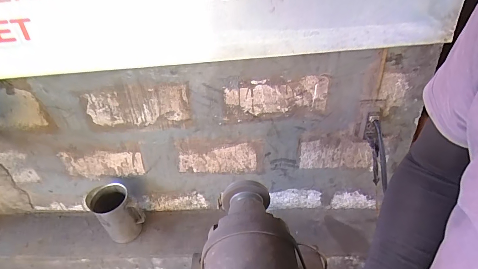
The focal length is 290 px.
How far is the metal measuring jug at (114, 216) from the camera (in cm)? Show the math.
Edges: (95, 187), (137, 236)
Actual size ~ 22.8 cm
Size in the image = sqrt((137 - 95)**2 + (236 - 187)**2) = 65 px
Depth = focal length * actual size / size in the image = 290 * 22.8 / 65 = 101.7 cm
